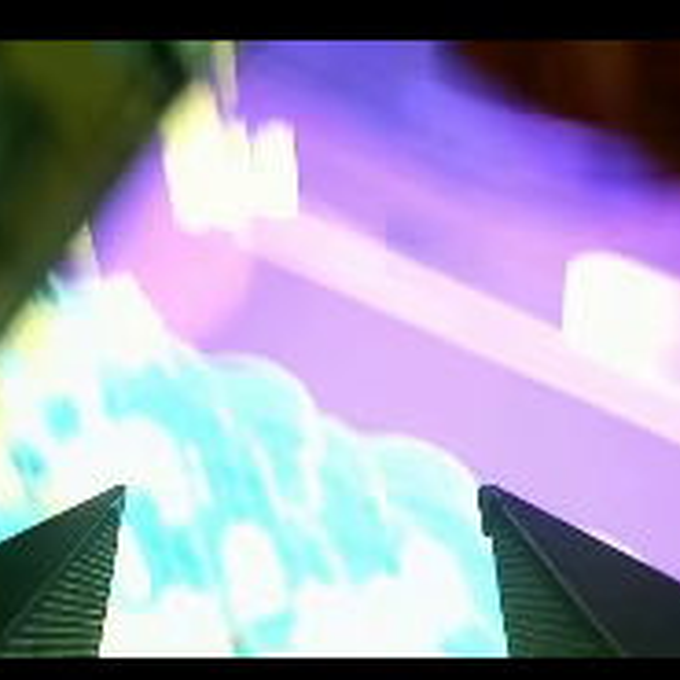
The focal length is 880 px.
Operator: What's the z-distance of the spot at pixel column 442, row 424 from the camera, in m?
Robot: Judging by eye, the spot at pixel column 442, row 424 is 0.401 meters from the camera.
Operator: Compute the depth of the spot at pixel column 420, row 520 in camera coordinates. (in m)
Robot: From where the picture was taken, the spot at pixel column 420, row 520 is about 0.397 meters away.
Operator: For this image, determine the depth of the spot at pixel column 163, row 240. (in m)
Robot: From the viewpoint of this photo, the spot at pixel column 163, row 240 is 0.416 meters away.
